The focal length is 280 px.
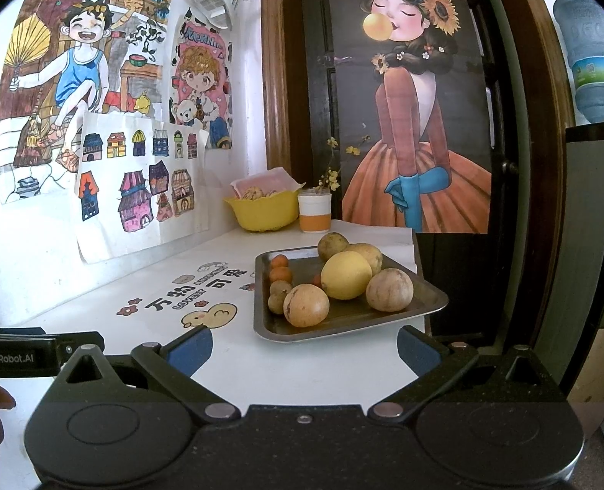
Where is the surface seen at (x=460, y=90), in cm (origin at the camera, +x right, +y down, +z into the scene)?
(59.3, -59.2, 84.5)

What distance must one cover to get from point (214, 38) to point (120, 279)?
2.199ft

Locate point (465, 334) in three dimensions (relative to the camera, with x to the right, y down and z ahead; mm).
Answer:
(730, 391, 1083)

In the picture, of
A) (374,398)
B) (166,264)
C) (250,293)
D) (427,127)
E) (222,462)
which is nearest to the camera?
(222,462)

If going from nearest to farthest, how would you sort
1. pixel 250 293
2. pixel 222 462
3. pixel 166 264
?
pixel 222 462 → pixel 250 293 → pixel 166 264

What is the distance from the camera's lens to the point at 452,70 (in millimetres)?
829

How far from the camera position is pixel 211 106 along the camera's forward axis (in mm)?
671

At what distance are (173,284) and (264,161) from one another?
55.3 cm

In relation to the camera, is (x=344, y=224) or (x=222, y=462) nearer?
(x=222, y=462)

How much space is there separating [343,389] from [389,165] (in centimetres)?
92.4

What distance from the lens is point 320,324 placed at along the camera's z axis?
0.924ft

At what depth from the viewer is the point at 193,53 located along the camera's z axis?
1.847 feet

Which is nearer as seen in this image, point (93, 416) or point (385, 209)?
point (93, 416)

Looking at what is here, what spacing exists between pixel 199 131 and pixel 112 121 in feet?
0.851

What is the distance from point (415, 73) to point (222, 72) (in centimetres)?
68.0

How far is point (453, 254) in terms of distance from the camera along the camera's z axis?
1014mm

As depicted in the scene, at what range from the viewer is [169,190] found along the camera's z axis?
1.809 ft

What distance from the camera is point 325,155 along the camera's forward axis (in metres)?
1.009

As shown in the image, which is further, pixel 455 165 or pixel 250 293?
pixel 455 165

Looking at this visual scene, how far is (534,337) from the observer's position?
671 millimetres

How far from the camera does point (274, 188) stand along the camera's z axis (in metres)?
0.738

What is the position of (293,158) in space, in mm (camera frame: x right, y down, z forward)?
(-27, -263, 850)

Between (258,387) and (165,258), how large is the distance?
1.468 feet
